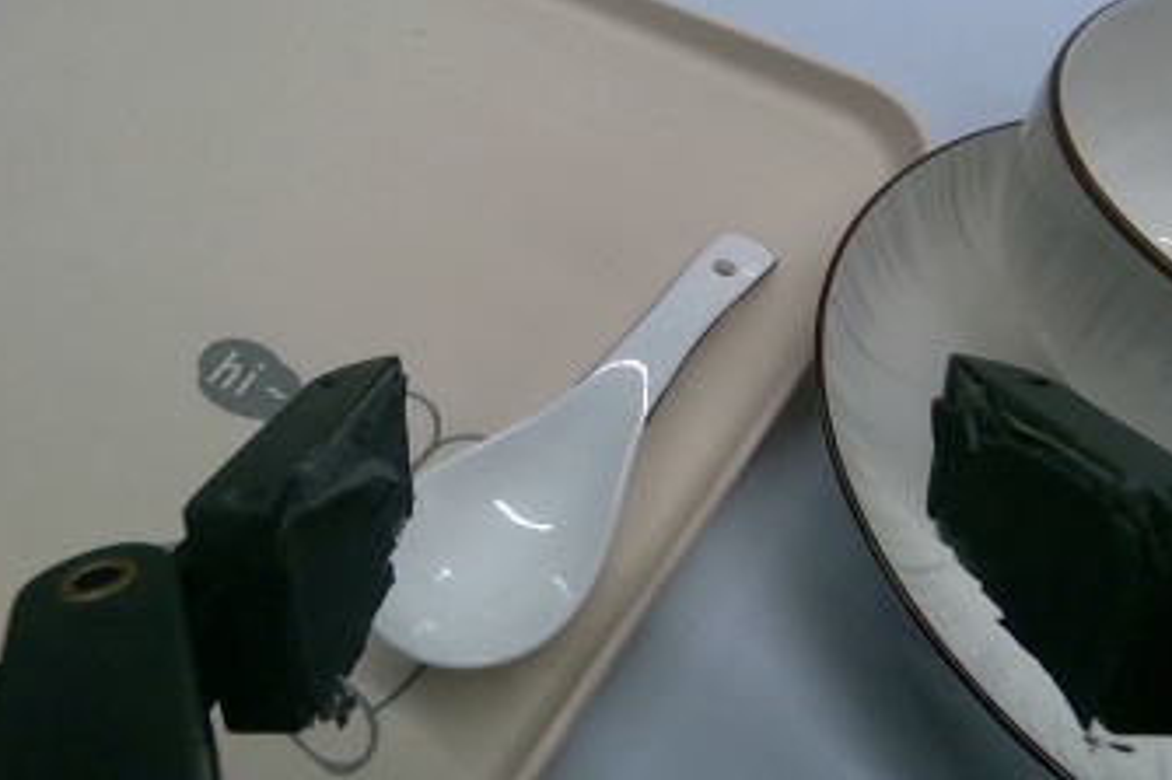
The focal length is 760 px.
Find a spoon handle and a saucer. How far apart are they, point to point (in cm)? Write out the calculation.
Spoon handle: pixel (736, 264), depth ≈ 20.2 cm
Saucer: pixel (914, 299), depth ≈ 18.9 cm
Offset across the image ≈ 4.4 cm
Depth offset = 20.2 - 18.9 = 1.3 cm
Distance = √(offset across the image² + depth offset²) = √(4.4² + 1.3²) = 4.6 cm
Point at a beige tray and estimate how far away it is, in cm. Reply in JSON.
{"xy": [393, 148], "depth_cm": 23.6}
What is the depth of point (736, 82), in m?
0.252
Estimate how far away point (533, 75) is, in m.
0.254
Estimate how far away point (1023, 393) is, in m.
0.086
